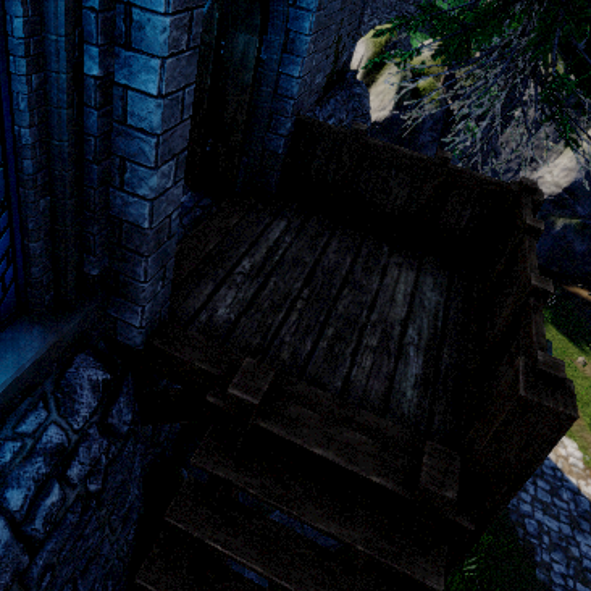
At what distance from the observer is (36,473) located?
3.63 metres

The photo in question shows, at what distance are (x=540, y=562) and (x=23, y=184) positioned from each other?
13840 millimetres

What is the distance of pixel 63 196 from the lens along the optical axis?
2964mm

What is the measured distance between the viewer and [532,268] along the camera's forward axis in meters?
4.46

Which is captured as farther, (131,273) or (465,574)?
(465,574)

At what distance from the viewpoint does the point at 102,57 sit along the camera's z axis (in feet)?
8.87

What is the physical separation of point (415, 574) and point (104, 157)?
333 centimetres

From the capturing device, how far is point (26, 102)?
8.07 ft

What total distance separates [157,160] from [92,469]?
2.48 m

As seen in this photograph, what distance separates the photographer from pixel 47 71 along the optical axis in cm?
246

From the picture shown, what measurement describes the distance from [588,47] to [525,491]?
11.2 m

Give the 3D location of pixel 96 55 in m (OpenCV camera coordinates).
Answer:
(-1.13, -1.36, 2.66)

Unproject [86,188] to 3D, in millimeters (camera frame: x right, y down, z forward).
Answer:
(-1385, -725, 3259)

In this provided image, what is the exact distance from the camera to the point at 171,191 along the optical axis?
11.7 ft

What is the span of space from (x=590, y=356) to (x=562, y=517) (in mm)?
6936

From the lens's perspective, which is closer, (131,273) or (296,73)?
(131,273)

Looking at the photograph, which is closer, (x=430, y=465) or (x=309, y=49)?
(x=430, y=465)

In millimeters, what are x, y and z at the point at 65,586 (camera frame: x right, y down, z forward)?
(-1783, 2170, 4290)

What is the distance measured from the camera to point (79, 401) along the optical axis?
4031 mm

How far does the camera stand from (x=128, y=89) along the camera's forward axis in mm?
2902

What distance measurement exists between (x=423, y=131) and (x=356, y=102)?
226cm

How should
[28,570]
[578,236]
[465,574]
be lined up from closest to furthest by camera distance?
1. [28,570]
2. [465,574]
3. [578,236]

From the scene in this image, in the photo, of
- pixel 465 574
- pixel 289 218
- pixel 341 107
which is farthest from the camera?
pixel 465 574
